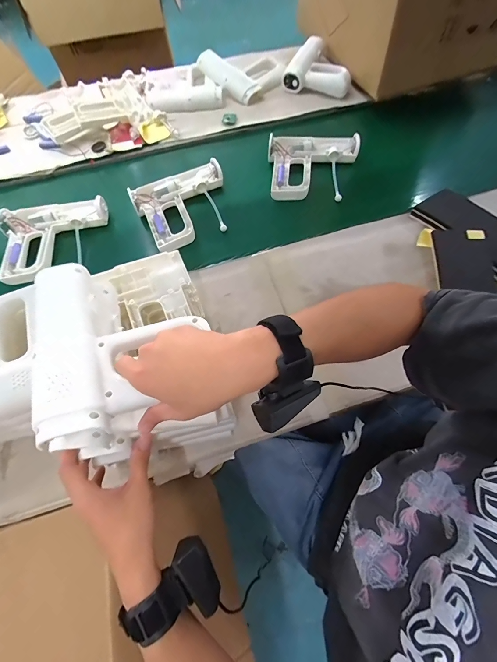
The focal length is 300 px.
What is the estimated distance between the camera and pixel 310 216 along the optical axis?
0.729 m

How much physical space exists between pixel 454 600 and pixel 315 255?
1.686 ft

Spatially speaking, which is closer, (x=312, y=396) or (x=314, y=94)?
(x=312, y=396)

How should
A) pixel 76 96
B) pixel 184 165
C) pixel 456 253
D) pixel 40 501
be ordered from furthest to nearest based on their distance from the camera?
pixel 76 96
pixel 184 165
pixel 456 253
pixel 40 501

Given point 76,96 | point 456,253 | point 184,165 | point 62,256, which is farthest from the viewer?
point 76,96

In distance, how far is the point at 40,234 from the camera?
64.4cm

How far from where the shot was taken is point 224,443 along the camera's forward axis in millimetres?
462

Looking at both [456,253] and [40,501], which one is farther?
[456,253]

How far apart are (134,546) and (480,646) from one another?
28.5cm

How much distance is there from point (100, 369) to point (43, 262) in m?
0.453

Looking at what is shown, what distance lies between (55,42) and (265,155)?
1143 mm

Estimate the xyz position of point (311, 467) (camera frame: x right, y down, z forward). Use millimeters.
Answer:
(128, 279, 603)

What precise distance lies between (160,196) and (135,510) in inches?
24.53

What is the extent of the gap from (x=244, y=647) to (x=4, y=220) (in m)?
0.922

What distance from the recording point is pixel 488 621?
201 mm

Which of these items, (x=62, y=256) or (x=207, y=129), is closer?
(x=62, y=256)

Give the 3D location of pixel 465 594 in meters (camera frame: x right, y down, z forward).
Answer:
(0.164, 0.200, 0.222)

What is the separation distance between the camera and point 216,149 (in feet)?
2.552

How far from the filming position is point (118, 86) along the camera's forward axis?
84.8 centimetres

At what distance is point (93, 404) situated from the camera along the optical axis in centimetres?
27.2

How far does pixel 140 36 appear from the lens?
3.903 ft

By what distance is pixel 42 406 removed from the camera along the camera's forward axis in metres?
0.265

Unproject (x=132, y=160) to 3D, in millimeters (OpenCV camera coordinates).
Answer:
(-295, -433, 767)
